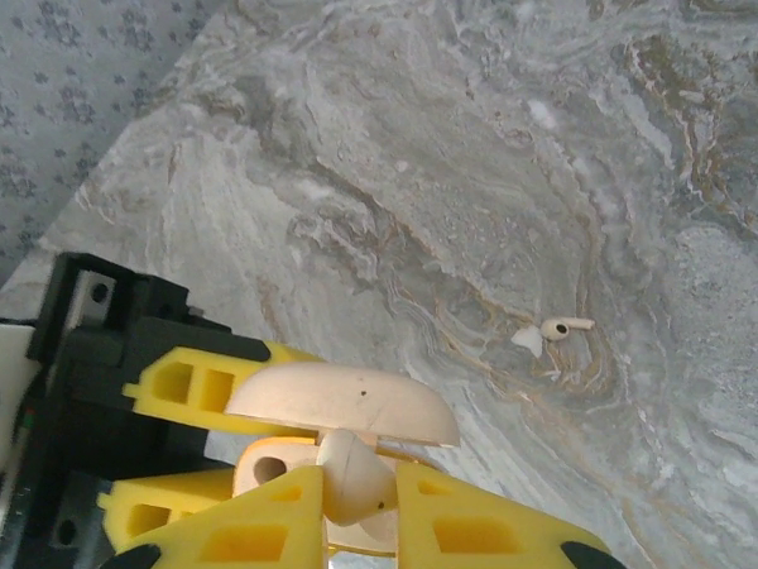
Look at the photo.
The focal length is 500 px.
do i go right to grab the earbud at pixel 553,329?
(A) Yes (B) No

(A)

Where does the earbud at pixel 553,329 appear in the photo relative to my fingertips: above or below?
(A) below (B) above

(B)

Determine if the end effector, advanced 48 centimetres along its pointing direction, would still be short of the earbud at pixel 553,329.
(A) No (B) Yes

(A)

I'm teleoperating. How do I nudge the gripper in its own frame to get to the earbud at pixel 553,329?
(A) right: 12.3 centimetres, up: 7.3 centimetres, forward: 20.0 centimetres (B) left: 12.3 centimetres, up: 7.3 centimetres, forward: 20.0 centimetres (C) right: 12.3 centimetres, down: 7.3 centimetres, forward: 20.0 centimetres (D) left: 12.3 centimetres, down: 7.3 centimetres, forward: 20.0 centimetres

(C)

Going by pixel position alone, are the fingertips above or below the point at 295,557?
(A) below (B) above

(B)

